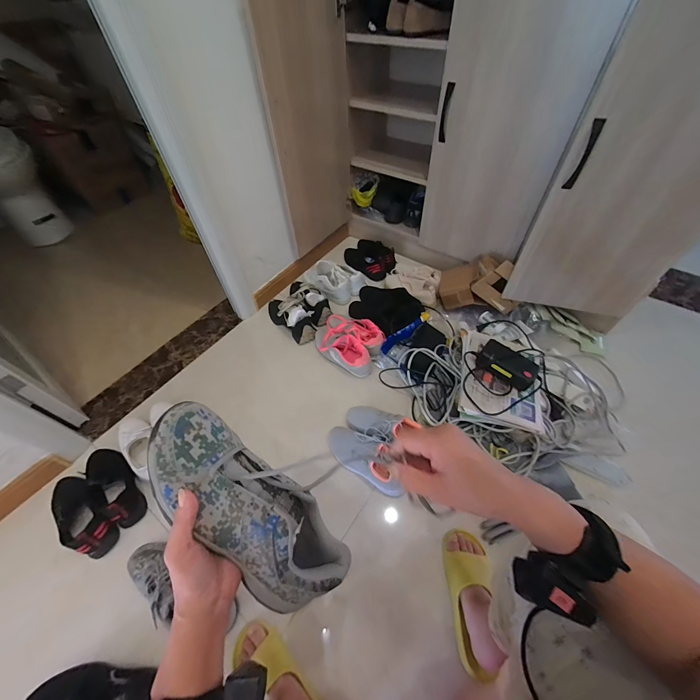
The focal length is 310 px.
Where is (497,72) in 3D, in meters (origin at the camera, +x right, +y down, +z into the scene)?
(0.381, -0.717, 0.799)

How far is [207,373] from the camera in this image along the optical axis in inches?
41.51

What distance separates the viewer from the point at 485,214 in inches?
43.01

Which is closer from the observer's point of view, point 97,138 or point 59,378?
point 59,378

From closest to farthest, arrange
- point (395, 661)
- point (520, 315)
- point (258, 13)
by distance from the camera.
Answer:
point (395, 661) < point (258, 13) < point (520, 315)

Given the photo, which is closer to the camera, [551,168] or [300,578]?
[300,578]

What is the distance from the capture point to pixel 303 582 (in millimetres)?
332

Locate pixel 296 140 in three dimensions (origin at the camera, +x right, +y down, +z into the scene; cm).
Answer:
(-17.8, -69.7, 102.7)

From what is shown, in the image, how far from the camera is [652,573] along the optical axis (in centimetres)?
26.9

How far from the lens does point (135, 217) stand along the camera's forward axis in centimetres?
191.2

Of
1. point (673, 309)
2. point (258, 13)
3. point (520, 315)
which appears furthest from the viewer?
point (673, 309)

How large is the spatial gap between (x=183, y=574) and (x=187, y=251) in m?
1.73

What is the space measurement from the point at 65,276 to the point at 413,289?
190.0cm

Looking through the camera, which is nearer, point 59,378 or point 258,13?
point 258,13

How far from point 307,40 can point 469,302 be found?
955mm

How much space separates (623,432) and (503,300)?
1.704ft

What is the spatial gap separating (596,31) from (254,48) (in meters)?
0.81

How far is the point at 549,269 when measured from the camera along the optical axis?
3.351 feet

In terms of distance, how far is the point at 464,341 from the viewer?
3.309ft

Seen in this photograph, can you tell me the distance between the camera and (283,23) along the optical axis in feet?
2.71

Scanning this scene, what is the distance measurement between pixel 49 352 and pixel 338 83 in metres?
1.49

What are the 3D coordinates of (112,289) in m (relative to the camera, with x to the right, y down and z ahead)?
(-1.161, -0.293, 1.509)

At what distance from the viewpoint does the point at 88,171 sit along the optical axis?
171.1 cm
